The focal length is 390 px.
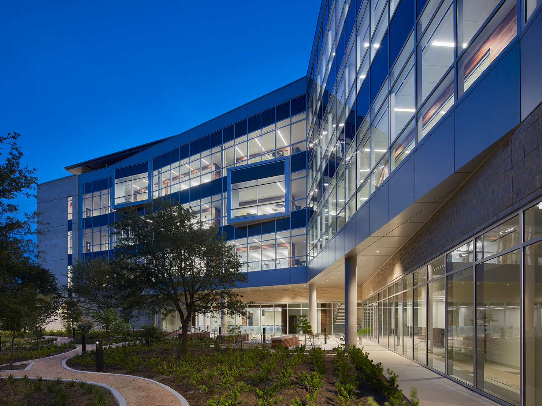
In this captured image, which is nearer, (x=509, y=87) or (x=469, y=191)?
(x=509, y=87)

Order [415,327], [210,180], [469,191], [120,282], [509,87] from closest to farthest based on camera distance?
[509,87]
[469,191]
[415,327]
[120,282]
[210,180]

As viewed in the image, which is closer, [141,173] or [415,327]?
[415,327]

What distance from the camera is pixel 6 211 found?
10.3 metres

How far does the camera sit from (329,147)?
74.6 ft

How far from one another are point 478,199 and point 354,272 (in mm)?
11102

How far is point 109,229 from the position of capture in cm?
4244

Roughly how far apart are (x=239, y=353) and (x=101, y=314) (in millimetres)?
7973

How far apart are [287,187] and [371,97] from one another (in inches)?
744

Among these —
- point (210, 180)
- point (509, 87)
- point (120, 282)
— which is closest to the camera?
point (509, 87)

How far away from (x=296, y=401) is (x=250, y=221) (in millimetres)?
26666

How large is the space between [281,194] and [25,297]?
24.7 metres

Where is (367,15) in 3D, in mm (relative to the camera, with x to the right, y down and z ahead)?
(3850, -7485, 15789)

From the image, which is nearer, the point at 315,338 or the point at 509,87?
the point at 509,87

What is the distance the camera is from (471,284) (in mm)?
9787

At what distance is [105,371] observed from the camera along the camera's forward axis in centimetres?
1511

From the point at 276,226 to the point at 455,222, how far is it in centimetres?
2392

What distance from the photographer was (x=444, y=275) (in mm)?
11807

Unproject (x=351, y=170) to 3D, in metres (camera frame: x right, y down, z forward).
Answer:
(3.53, -1.45, 17.53)

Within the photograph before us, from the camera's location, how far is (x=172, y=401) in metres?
9.28

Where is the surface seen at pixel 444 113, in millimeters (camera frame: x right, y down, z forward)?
(4001, -2077, 9198)

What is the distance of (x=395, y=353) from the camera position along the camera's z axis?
62.0 feet

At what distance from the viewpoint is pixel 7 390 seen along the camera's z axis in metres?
10.7
